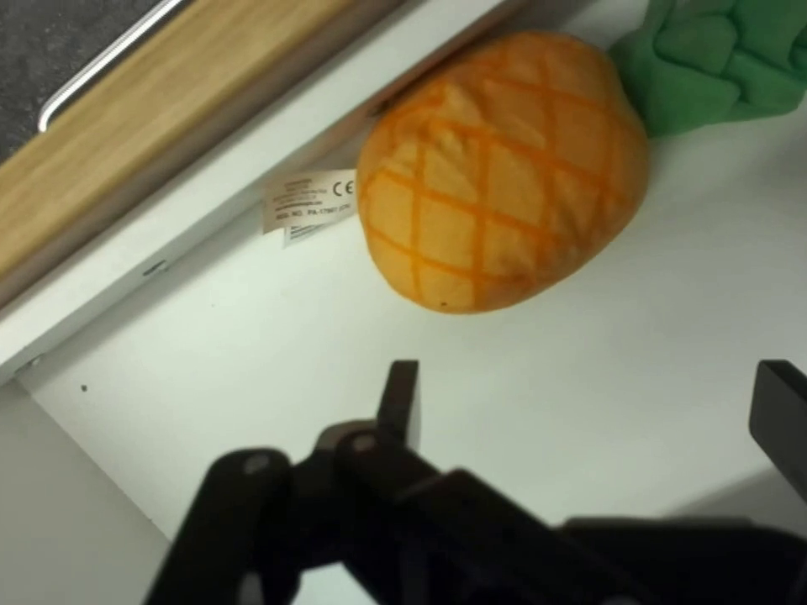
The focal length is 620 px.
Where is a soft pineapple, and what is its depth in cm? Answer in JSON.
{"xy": [504, 176], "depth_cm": 17.5}
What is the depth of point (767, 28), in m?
0.181
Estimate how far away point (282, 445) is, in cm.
30.6
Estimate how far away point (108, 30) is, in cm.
95.0
